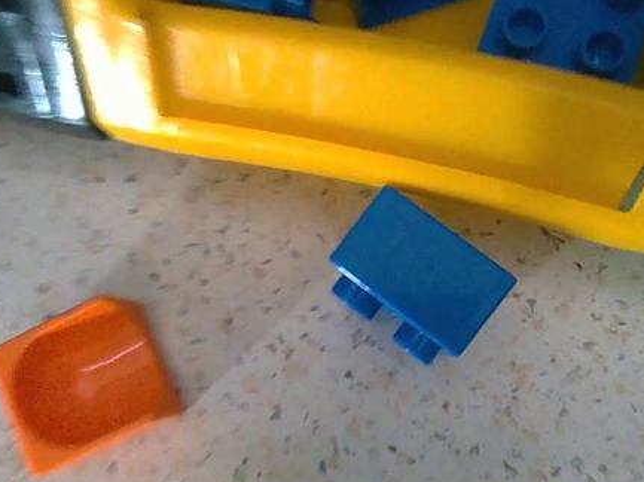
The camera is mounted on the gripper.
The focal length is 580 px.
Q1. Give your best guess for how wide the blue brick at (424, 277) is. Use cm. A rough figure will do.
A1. 2 centimeters

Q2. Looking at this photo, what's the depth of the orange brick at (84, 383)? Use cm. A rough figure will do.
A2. 14 centimeters

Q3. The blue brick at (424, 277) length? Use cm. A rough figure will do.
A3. 3 centimeters

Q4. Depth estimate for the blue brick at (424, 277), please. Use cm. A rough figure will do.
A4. 11 centimeters

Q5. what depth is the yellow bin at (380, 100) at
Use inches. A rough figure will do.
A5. 4 inches

